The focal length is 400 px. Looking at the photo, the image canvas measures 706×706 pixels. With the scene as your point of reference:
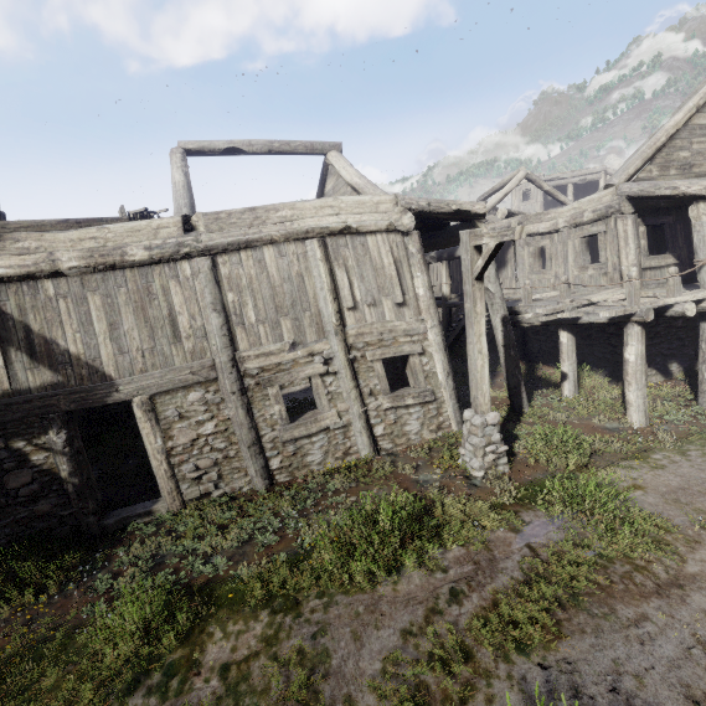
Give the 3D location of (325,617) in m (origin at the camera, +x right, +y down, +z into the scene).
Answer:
(-0.34, 3.29, 5.01)

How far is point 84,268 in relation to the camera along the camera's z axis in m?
7.39

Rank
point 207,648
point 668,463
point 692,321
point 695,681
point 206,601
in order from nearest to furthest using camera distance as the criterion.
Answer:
point 695,681, point 207,648, point 206,601, point 668,463, point 692,321

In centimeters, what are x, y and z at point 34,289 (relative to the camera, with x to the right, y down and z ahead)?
(-577, -115, 723)

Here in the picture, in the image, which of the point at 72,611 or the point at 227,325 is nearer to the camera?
the point at 72,611

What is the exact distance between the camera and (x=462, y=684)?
160 inches

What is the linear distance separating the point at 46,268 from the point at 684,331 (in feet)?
54.3

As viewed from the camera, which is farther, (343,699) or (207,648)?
(207,648)

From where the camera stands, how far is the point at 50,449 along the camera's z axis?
24.3ft

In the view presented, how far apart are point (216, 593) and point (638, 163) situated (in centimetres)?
1504

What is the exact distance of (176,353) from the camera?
26.2ft

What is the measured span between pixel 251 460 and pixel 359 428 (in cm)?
246

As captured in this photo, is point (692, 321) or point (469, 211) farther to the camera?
point (692, 321)

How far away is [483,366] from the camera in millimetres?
7754

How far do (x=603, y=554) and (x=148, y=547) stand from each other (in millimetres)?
7210

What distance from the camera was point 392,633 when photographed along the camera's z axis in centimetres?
470

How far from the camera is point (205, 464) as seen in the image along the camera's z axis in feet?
26.9

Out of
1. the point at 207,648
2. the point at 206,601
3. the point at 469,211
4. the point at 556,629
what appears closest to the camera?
the point at 556,629

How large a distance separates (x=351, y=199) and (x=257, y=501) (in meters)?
6.79

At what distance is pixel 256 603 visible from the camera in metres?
5.42

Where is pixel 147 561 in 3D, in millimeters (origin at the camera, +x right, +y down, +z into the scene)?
(-3414, 3450, 6678)

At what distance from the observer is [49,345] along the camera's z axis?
288 inches

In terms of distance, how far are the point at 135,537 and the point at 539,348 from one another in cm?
1432
